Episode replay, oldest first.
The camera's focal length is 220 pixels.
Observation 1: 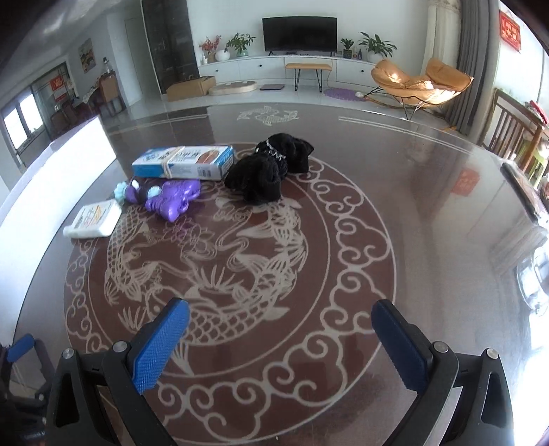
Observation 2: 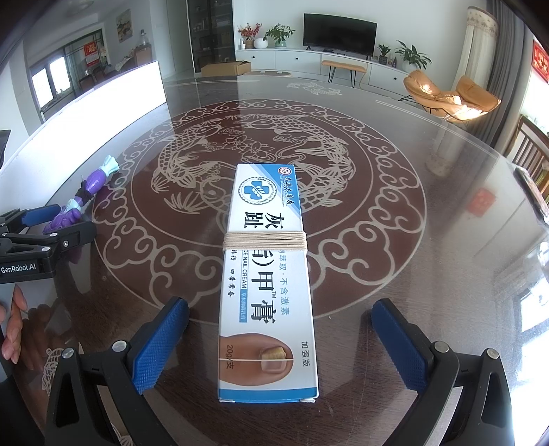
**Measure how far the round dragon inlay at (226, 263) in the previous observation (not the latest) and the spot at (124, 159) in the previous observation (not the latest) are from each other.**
33.0 centimetres

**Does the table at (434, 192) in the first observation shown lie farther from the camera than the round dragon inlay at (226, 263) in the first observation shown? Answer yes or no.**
yes

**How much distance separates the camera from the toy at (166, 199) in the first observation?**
19.4 centimetres

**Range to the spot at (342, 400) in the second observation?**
7.7 centimetres

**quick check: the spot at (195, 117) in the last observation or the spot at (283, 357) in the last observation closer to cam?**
the spot at (283, 357) in the last observation

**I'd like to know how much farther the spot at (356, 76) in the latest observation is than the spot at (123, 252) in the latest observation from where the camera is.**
191.9 centimetres

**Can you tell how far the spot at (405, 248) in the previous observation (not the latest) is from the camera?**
16.2 centimetres

